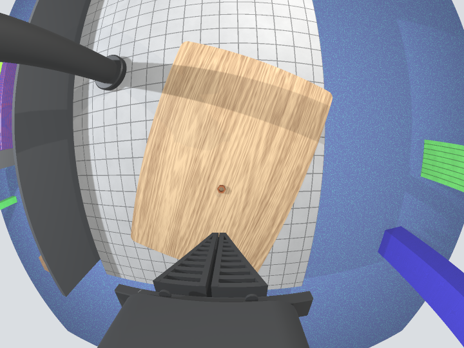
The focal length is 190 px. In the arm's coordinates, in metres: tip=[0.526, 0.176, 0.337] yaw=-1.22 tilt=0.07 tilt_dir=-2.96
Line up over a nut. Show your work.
Nut: pixel (221, 191)
Going straight down, the gripper lands at: (229, 167)
Offset right in the image ≈ -0.018 m
Offset up in the image ≈ -0.052 m
Image right, in the arm's axes = (cos(yaw), sin(yaw)) = (cos(-1.22), sin(-1.22)) = (0.344, -0.939)
Image up, in the arm's axes = (-sin(yaw), cos(yaw)) = (0.939, 0.344)
Move = offset right × image right + offset up × image up = -0.018 × (0.344, -0.939) + (-0.052) × (0.939, 0.344) = (-0.055, -0.001) m
Target = tip + move = (0.526, 0.176) + (-0.055, -0.001) = (0.471, 0.175) m
Length of the move = √((-0.055)² + (-0.001)²) = 0.055 m
Already lined up (within 0.02 m)? 0.055 ≥ 0.02, so no
